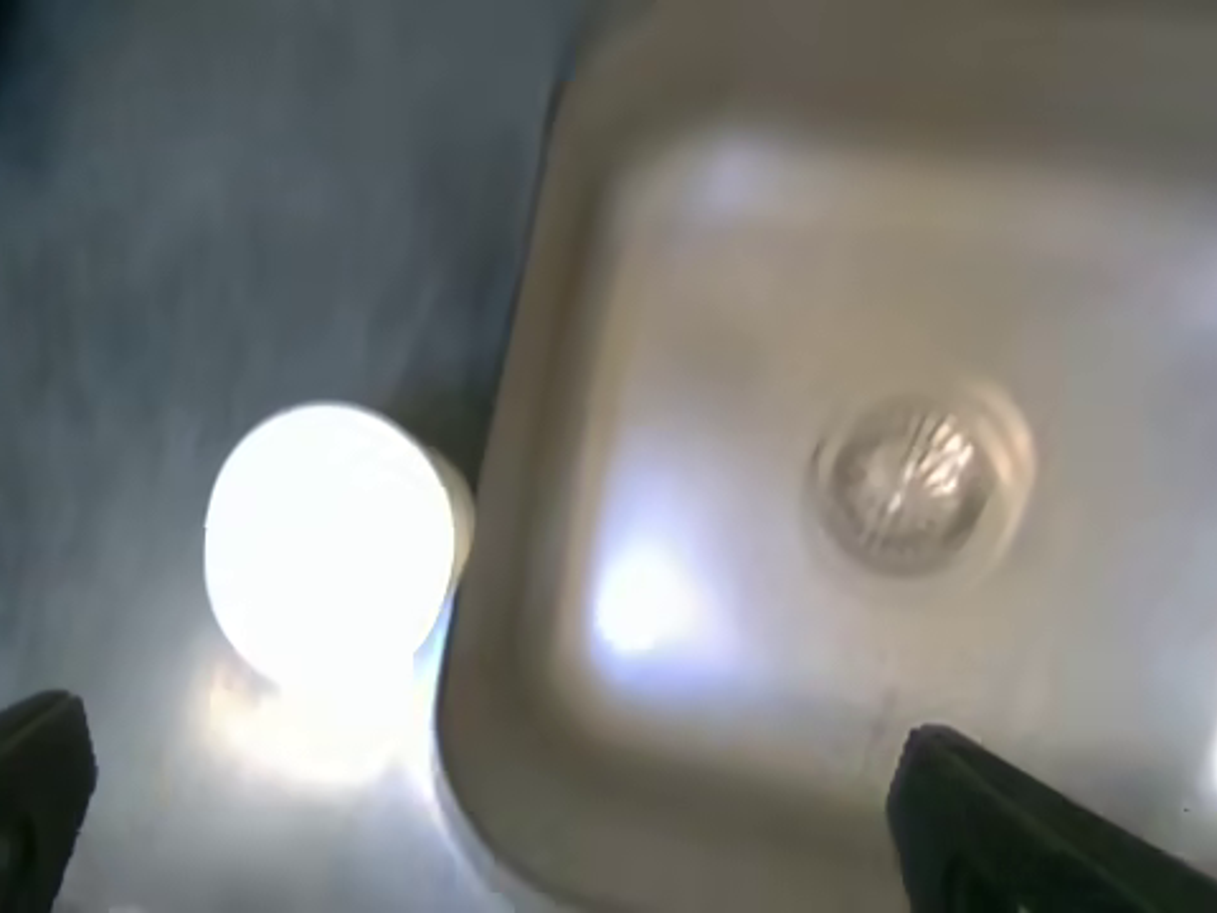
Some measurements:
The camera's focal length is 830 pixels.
Q: Teleop here, how wide is the bright disc at pixel [328, 549] so I can set the jaws (centimetres)? No need to be exact.
A: 7 centimetres.
